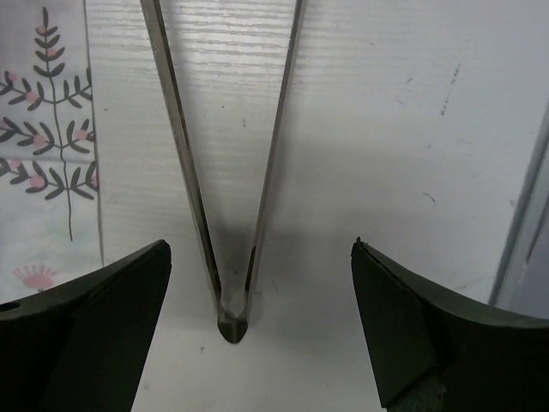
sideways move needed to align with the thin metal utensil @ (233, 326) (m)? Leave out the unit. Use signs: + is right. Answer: -0.019
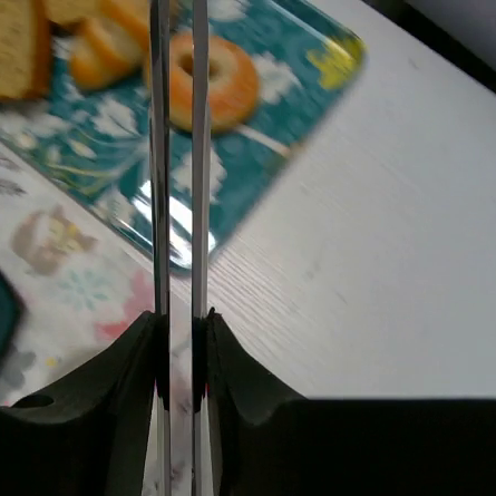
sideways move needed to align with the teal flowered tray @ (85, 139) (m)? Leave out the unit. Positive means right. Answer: -0.099
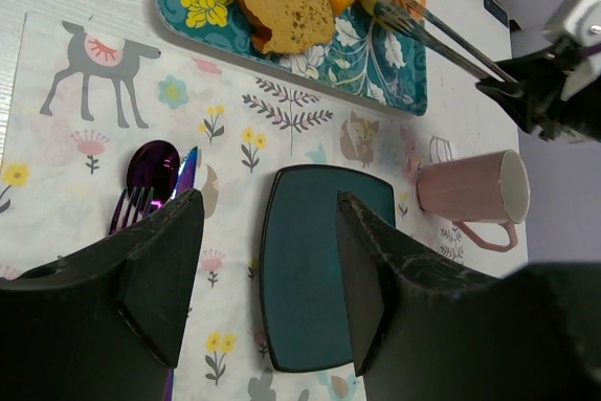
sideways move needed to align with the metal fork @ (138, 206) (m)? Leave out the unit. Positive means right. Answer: -0.096
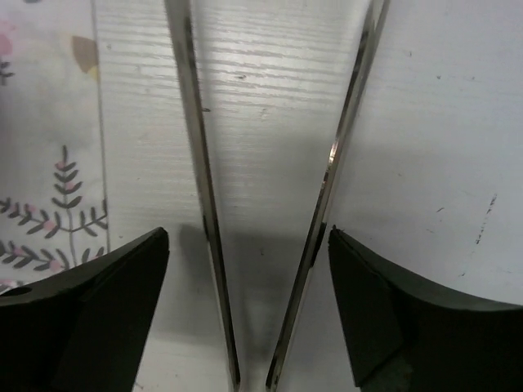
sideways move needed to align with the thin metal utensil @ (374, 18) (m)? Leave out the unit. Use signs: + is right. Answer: 0.053
